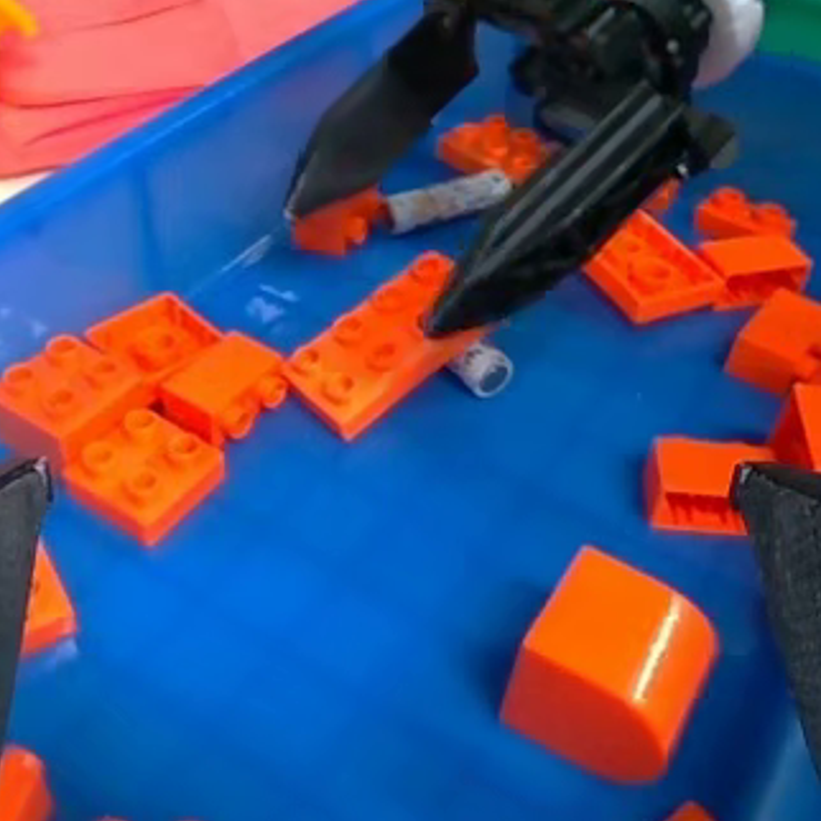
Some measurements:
(1) If the rounded orange plastic block at (615,661) were pushed a little toward the right edge of the frame, would it get farther from the centre?
Solution: yes
(2) If the wrist rolled 180 degrees so the camera is upside down, would the small silvery cylindrical battery at (429,197) show up to the right or left of the rounded orange plastic block at (615,661)?
Solution: right
(3) Sorting items by how far they are from the camera, farthest first, does the rounded orange plastic block at (615,661) come after the small silvery cylindrical battery at (429,197)?
Solution: yes
